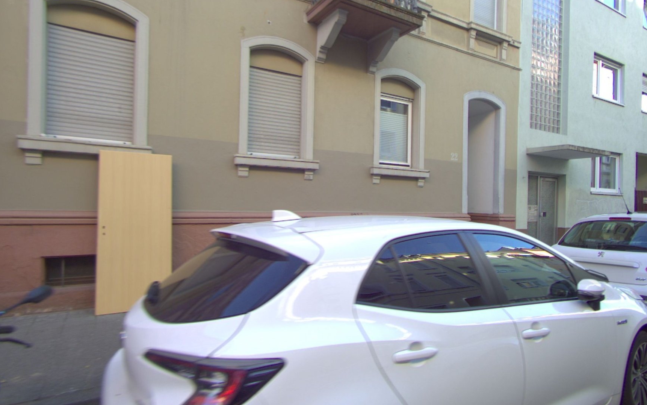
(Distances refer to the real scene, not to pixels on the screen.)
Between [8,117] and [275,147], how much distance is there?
3430mm

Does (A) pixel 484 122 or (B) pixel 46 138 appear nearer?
(B) pixel 46 138

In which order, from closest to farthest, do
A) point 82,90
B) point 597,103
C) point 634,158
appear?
point 82,90 < point 597,103 < point 634,158

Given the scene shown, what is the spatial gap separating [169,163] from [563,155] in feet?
33.6

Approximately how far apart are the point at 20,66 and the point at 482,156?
29.4 feet

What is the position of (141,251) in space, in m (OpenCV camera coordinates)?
(-2.34, 0.60, 4.72)

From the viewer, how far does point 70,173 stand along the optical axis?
457 centimetres

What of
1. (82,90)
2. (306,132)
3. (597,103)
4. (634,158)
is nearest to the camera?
(82,90)

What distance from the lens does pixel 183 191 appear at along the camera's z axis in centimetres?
530

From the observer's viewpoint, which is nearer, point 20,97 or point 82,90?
point 20,97

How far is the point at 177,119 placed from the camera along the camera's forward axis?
17.2 feet

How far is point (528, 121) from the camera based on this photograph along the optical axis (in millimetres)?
9813

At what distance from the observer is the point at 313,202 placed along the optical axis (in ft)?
20.9

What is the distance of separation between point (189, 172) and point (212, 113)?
2.98ft

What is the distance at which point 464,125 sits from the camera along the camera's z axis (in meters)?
9.66

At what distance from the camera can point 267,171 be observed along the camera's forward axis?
19.4ft

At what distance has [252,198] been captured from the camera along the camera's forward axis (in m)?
5.79

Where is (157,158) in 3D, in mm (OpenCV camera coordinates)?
(-2238, -572, 4960)

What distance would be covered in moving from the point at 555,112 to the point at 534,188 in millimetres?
2298

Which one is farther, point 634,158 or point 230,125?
point 634,158

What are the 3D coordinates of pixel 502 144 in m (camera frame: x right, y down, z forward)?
(4.33, -1.35, 8.99)

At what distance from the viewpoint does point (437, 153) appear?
7824 mm

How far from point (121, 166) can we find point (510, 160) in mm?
8466
